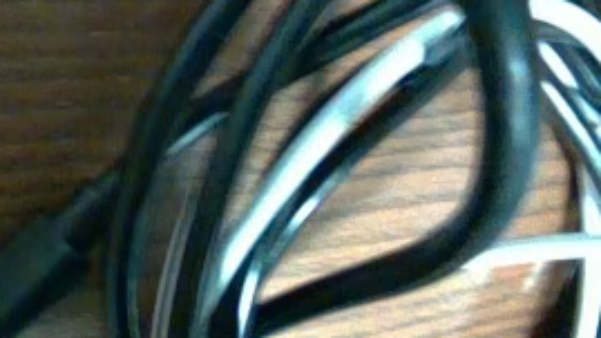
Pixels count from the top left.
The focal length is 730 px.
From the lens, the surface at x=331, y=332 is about 12.7 centimeters away.
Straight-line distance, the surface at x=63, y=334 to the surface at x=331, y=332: 4.8 centimeters.
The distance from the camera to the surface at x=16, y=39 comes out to 8.3 centimeters.
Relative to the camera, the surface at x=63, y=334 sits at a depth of 9.8 centimeters.
